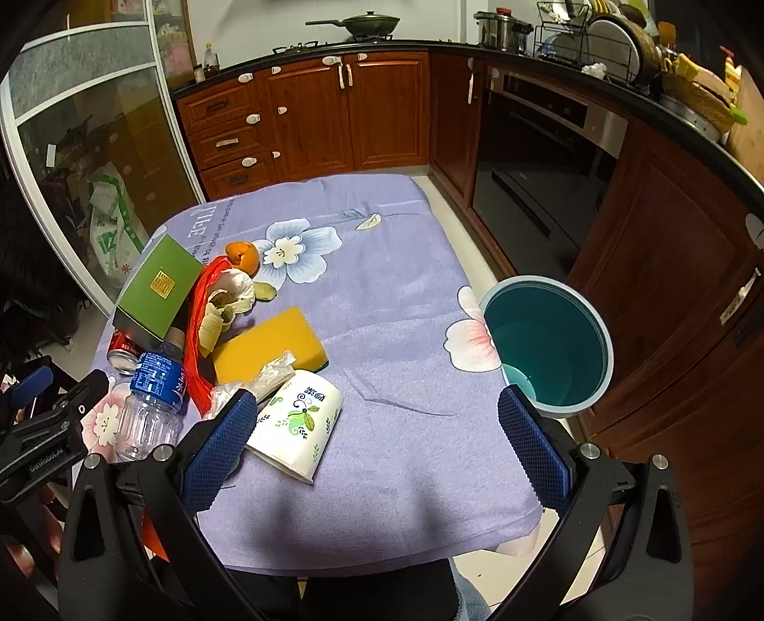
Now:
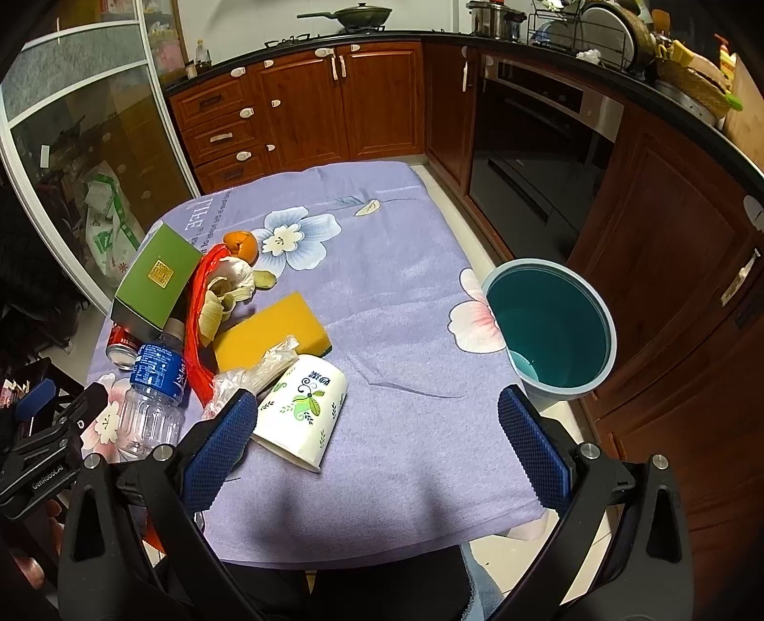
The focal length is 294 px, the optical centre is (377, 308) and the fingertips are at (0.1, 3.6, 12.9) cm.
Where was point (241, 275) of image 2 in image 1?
[241, 287]
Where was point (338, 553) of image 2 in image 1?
[329, 562]
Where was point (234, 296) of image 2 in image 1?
[234, 308]
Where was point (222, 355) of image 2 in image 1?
[221, 367]
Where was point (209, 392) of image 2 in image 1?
[207, 403]
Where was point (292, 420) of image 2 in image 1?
[286, 434]
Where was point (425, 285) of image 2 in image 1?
[423, 302]
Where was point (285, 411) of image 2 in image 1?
[280, 425]
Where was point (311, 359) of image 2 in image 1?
[307, 375]
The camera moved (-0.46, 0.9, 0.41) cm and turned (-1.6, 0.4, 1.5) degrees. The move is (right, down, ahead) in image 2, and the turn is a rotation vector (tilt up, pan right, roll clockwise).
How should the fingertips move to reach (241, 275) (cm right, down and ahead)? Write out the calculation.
Match in image 1: (241, 287)
Lens distortion: small
With the camera's turn undone = (241, 287) rotated by (1.6, -0.4, -1.5) degrees = (238, 282)
Shift in y = 282 - 275 = 7 px, too small to triangulate
Estimated depth ~ 31.6 cm
Right of the camera ~ -15.9 cm
Down from the camera ~ -3.8 cm
Offset = (right, down, depth) - fingertips = (-15.9, -3.8, 31.6) - (0.1, 3.6, 12.9) = (-16.0, -7.4, 18.7) cm
Would the fingertips close on that exact spot? no
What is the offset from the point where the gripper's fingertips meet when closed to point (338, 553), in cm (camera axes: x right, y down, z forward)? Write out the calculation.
Match in image 1: (329, 562)
Lens distortion: too large to triangulate
Estimated depth ~ 17.3 cm
Right of the camera ~ -3.2 cm
Down from the camera ~ 19.6 cm
Offset = (right, down, depth) - fingertips = (-3.2, 19.6, 17.3) - (0.1, 3.6, 12.9) = (-3.3, 16.0, 4.4) cm
Would the fingertips close on that exact spot? no
